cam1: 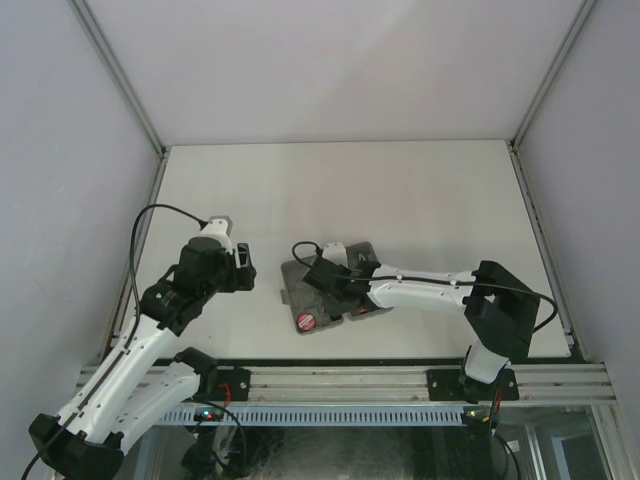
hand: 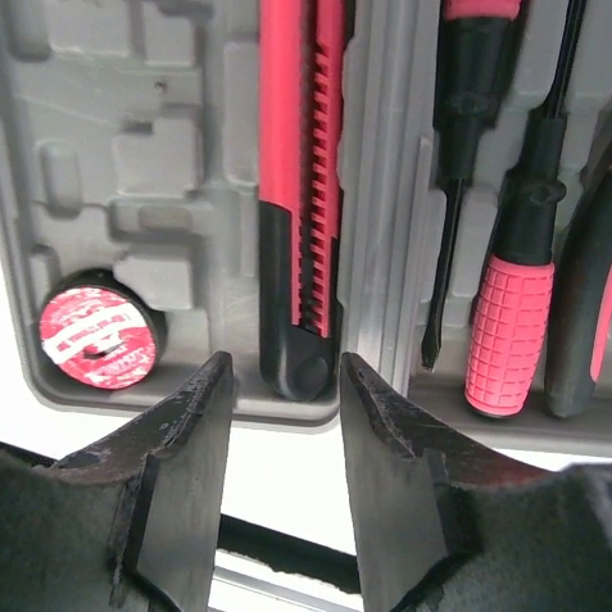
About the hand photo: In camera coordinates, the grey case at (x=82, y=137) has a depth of 16.3 cm.
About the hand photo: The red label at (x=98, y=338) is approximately 4.3 cm in width.
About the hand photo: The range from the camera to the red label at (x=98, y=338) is 18.1 cm.
